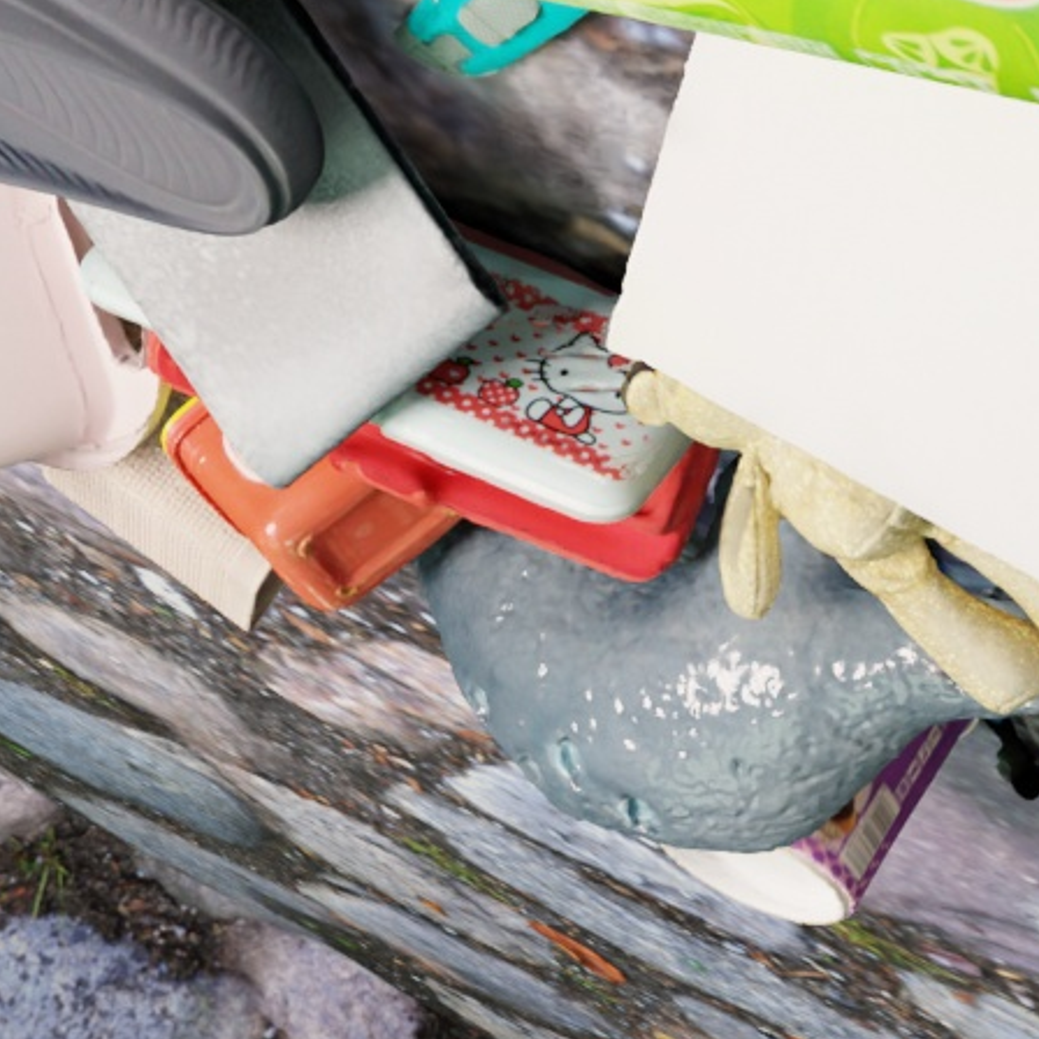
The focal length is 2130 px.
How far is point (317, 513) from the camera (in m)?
0.73
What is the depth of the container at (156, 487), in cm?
88.1
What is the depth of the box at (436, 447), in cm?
66.6
